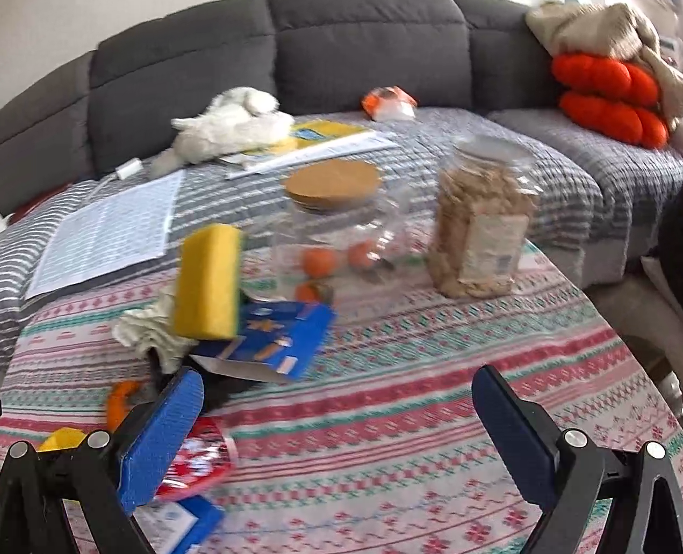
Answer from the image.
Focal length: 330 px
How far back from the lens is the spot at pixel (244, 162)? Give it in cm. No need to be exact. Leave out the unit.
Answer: 48
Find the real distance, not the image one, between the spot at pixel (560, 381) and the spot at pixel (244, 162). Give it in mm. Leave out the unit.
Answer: 501
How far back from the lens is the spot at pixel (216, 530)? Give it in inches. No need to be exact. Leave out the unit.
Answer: 6
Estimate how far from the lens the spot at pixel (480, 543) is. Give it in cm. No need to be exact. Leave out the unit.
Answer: 14
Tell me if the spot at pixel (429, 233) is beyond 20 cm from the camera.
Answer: yes
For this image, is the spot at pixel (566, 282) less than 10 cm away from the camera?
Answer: no
